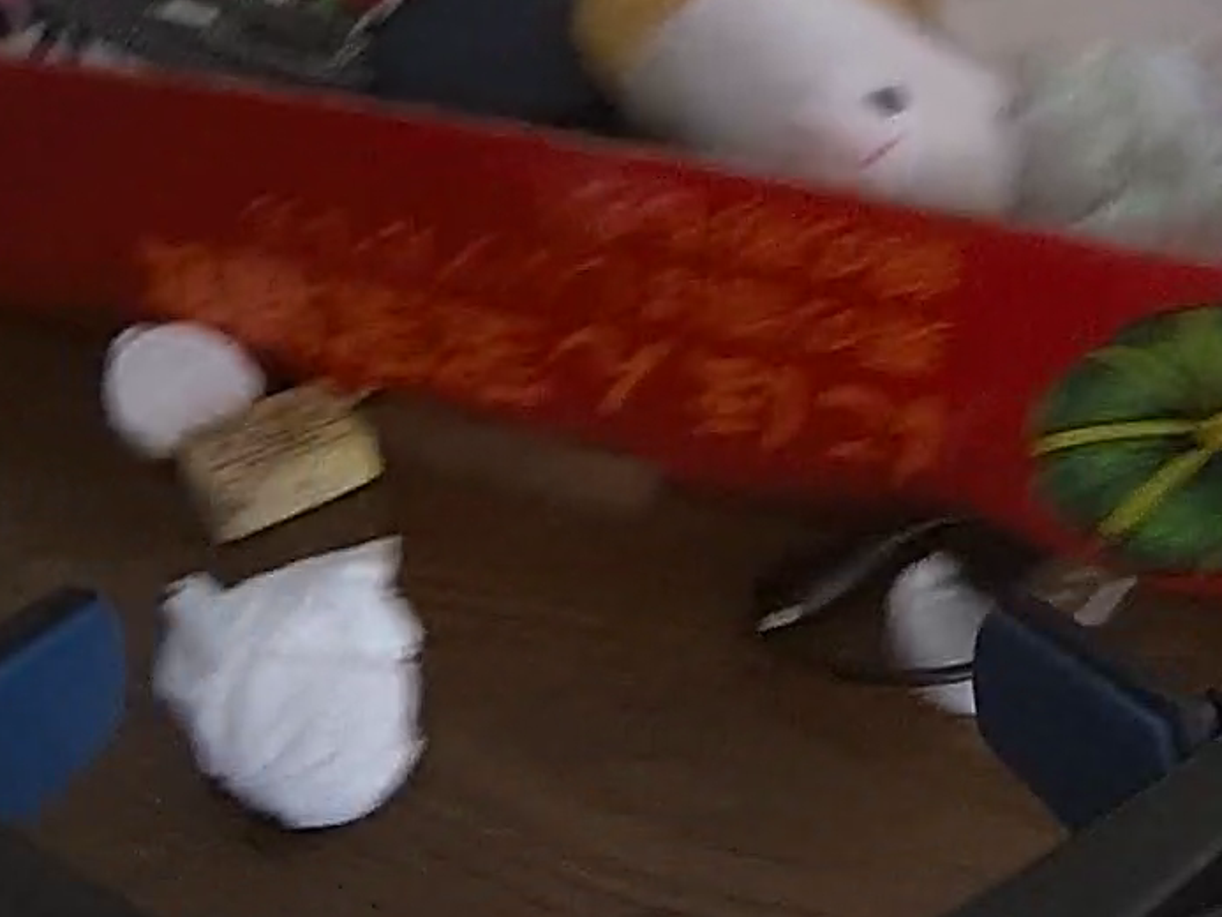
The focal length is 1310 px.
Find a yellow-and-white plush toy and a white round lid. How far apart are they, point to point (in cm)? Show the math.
Yellow-and-white plush toy: pixel (797, 44), depth ≈ 26.7 cm
White round lid: pixel (180, 388), depth ≈ 24.8 cm
Difference across the image ≈ 14.2 cm
Depth difference = 26.7 - 24.8 = 1.9 cm
Distance = √(difference across the image² + depth difference²) = √(14.2² + 1.9²) = 14.3 cm
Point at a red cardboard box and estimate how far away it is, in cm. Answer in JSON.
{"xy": [549, 288], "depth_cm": 22.1}
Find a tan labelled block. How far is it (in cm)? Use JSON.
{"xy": [274, 468], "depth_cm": 23.2}
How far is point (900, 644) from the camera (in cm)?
20.3
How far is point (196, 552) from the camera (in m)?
0.230
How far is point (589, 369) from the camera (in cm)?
22.9
